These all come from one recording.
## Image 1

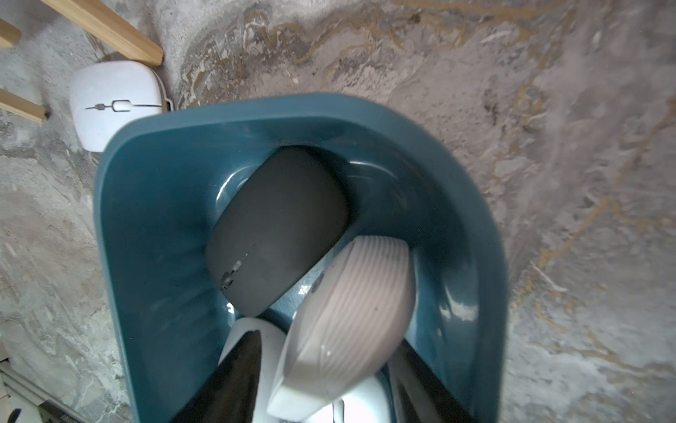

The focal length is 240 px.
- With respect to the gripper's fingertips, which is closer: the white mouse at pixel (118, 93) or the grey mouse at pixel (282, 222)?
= grey mouse
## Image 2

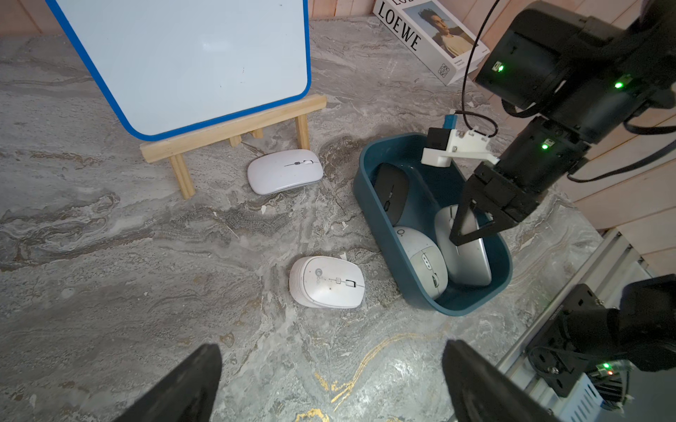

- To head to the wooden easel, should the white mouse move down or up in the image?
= up
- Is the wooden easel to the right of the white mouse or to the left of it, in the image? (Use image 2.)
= left
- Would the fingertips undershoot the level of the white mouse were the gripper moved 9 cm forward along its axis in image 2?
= yes
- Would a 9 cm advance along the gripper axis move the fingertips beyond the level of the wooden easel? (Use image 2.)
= no
